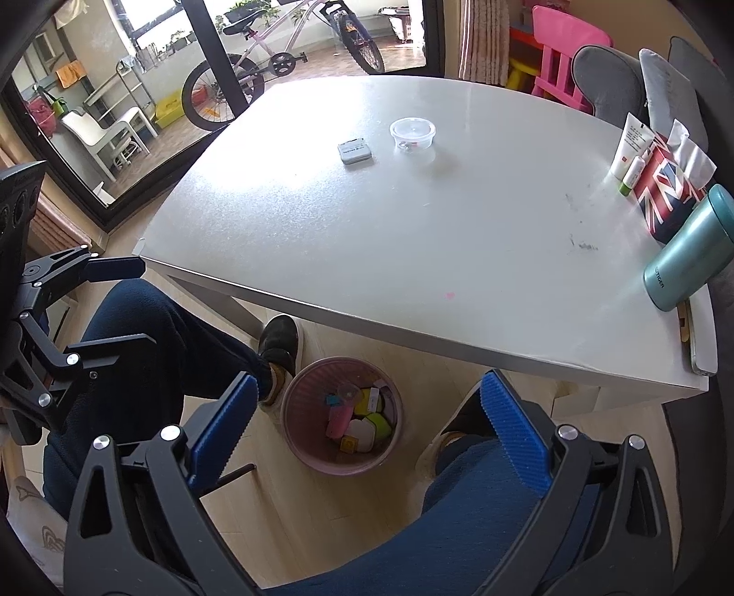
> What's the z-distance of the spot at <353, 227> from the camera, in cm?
29.2 cm
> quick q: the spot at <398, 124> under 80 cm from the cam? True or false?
true
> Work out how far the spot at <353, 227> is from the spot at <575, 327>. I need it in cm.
24.6 cm
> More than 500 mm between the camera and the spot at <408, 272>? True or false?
false
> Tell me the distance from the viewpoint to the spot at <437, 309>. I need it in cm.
24.0 cm
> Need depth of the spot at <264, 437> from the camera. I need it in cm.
63.2 cm
